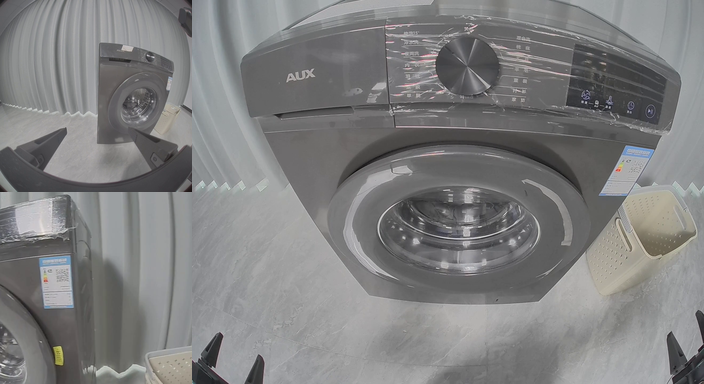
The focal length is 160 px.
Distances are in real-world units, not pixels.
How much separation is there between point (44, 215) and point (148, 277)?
700 mm

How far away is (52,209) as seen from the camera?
30.0cm

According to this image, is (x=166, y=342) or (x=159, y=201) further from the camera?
(x=166, y=342)

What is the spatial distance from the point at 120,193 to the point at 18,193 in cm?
56.0

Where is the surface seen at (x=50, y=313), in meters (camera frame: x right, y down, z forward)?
(-0.100, 0.054, 0.335)

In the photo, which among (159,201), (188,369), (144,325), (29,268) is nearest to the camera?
(29,268)

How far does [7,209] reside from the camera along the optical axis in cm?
30.9

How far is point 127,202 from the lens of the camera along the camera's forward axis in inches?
30.70

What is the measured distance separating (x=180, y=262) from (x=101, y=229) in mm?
475

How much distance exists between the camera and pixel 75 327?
33.6cm

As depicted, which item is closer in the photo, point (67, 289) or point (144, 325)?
point (67, 289)

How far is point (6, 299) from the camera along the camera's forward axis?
0.338 m

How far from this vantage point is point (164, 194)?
0.765m

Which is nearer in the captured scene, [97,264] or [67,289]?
[67,289]

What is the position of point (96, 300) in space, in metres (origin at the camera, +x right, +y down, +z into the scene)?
(0.004, 0.067, 0.867)

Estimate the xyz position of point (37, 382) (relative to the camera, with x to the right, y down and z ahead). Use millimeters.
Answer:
(-165, 259, 370)

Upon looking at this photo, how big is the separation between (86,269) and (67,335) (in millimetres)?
225

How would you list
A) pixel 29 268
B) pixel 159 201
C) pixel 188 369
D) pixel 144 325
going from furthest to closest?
pixel 144 325, pixel 159 201, pixel 188 369, pixel 29 268

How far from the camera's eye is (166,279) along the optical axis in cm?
84.9

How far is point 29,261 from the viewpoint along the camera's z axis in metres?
0.318

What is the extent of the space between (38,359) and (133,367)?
2.643ft

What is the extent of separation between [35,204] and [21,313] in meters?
0.240

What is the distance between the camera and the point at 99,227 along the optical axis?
852 mm
